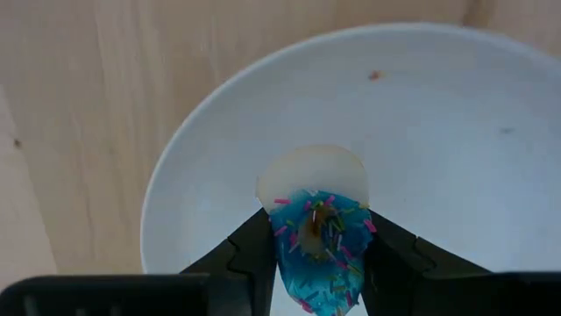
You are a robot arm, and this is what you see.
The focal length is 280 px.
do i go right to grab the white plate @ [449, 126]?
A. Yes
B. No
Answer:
A
